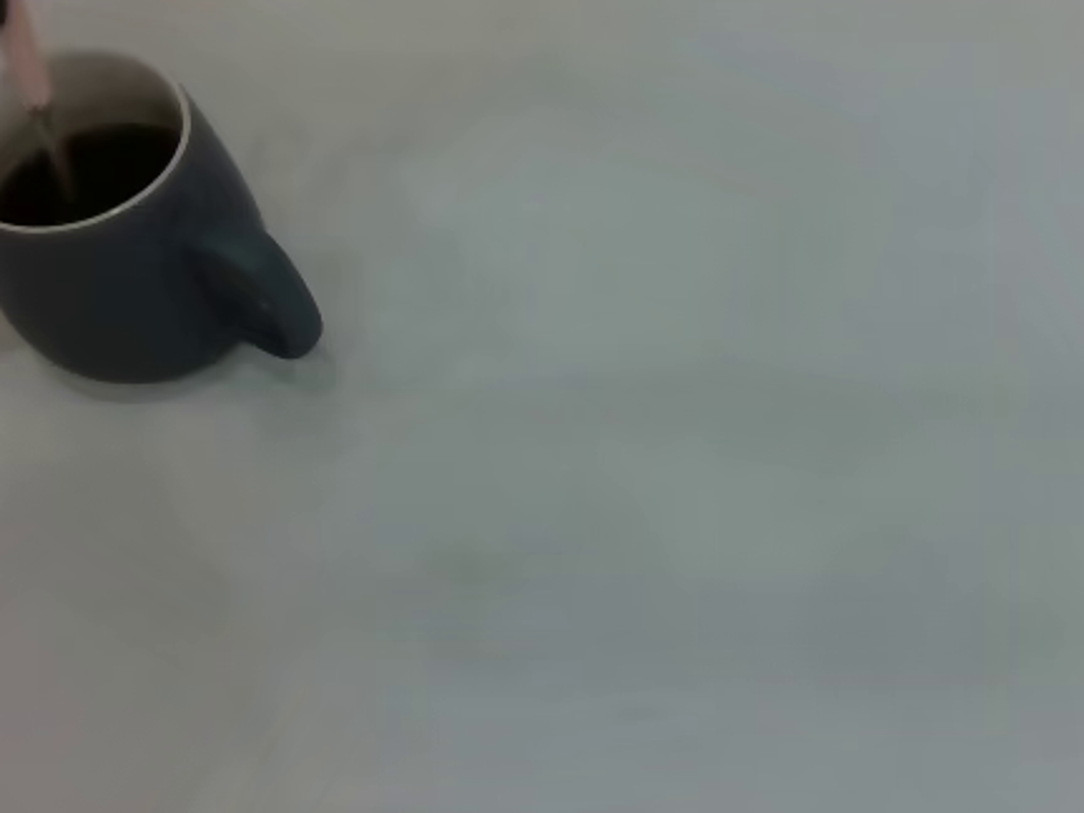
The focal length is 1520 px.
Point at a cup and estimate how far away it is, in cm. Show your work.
Pixel: (136, 294)
Endpoints: (1, 308), (236, 168)
Size in pixels = √((236 − 1)² + (308 − 168)²) = 274 px
Physical size ≈ 9.5 cm
Distance from the camera = focal length × physical size / size in pixels = 1520 × 9.5 / 274 = 52.7 cm
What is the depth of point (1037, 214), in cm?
60.6
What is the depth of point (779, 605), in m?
0.521
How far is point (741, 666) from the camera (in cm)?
51.0
